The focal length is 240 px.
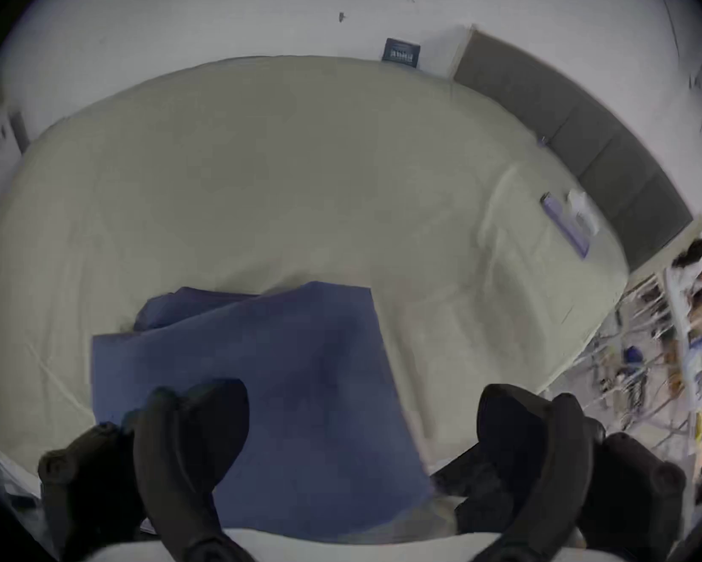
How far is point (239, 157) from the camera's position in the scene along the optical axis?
262 mm

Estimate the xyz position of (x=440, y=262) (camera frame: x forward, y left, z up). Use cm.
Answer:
(25.0, -9.7, 2.0)

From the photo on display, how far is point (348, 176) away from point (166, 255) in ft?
0.728

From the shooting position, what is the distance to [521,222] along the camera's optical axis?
0.330m

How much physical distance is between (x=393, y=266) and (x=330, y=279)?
6.5 centimetres

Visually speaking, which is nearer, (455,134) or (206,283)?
(206,283)

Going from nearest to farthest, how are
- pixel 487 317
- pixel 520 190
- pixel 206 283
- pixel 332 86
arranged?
pixel 206 283 < pixel 487 317 < pixel 520 190 < pixel 332 86

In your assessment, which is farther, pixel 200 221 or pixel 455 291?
pixel 455 291

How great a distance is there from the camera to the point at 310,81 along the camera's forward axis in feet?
1.456

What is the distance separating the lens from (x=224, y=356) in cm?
14.2

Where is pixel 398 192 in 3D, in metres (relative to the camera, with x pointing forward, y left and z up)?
(0.285, -0.059, 0.111)

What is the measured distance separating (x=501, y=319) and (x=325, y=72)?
0.731 meters

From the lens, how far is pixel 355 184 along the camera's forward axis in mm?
275

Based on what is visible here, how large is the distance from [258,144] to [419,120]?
33.4 centimetres

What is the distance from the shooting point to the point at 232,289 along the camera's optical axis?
0.615 feet

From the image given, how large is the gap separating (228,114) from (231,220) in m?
0.259

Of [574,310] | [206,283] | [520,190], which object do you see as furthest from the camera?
[520,190]

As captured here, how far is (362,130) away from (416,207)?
0.594ft

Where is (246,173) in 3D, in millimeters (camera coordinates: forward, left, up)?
(250, 125, 126)

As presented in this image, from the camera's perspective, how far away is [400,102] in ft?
1.493

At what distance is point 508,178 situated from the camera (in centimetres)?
38.5

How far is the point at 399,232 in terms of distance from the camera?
254mm

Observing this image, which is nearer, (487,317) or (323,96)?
(487,317)
